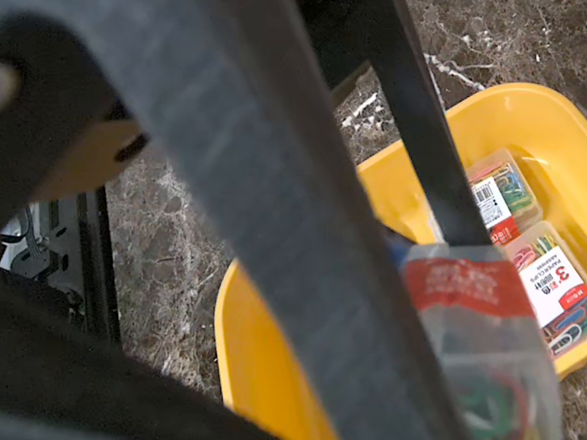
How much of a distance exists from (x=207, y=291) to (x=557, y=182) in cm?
27.8

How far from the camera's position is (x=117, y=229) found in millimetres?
558

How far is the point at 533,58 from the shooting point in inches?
15.23

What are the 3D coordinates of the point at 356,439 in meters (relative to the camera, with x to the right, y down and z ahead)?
(0.007, 0.020, 0.056)

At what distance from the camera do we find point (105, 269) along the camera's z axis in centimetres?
54.0

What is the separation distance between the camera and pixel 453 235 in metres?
0.12

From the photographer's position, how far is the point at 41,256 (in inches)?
22.31

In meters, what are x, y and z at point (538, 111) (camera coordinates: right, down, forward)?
(0.148, -0.062, 0.303)

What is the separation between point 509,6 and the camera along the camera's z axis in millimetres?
420

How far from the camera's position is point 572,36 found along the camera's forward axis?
37.4 cm

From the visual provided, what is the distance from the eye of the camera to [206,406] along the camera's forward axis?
2.68 inches

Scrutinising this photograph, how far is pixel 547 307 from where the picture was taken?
281 mm

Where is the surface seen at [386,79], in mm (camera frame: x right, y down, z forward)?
(22, -31, 126)
